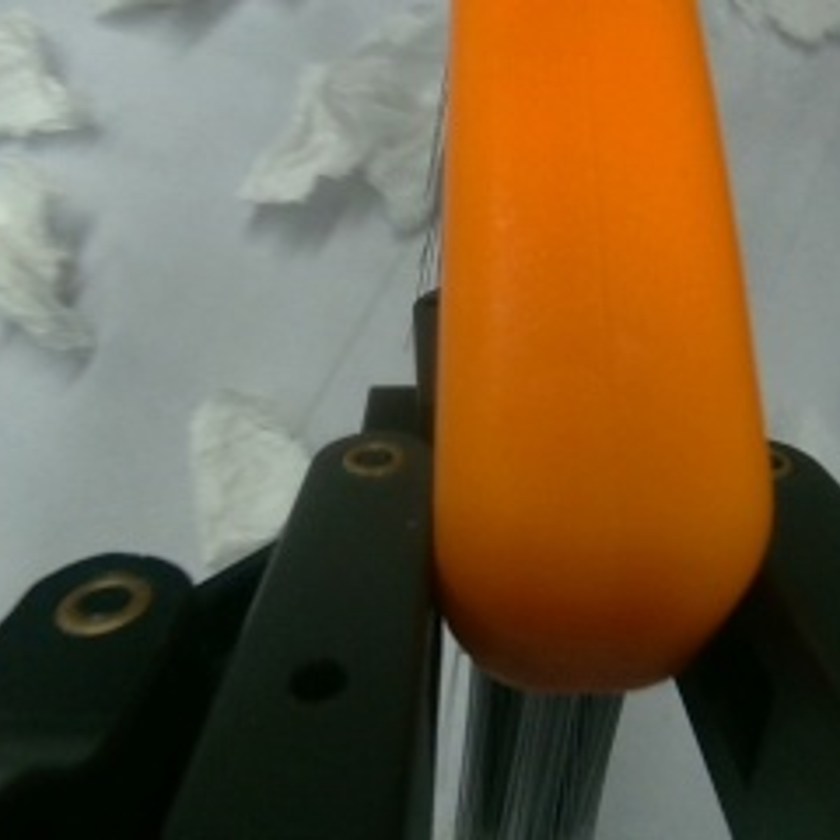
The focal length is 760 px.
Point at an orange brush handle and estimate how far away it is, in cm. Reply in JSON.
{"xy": [603, 474], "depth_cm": 6.3}
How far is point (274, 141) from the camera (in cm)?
20.6
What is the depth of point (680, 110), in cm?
7.5
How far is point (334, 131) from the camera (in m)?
0.194
